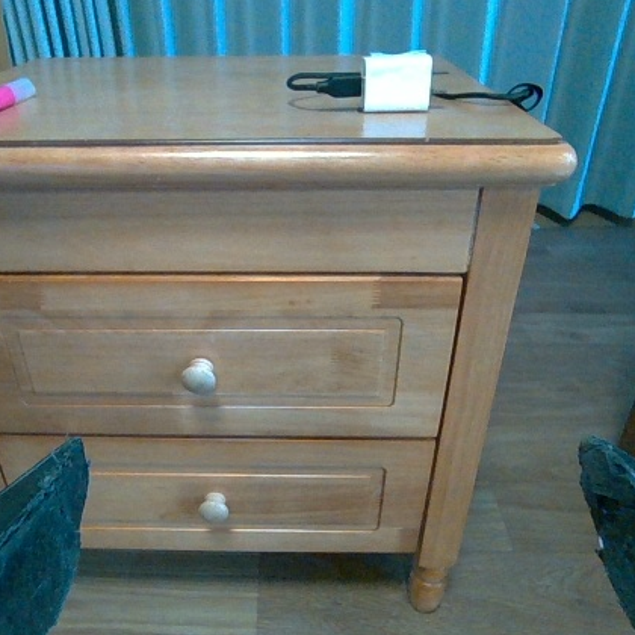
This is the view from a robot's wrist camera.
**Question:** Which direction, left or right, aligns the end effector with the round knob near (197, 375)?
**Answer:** Left.

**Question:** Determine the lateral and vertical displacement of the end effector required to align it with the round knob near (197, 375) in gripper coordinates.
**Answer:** Left: 65 millimeters, down: 184 millimeters.

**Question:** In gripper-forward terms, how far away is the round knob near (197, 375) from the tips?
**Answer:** 280 millimeters.

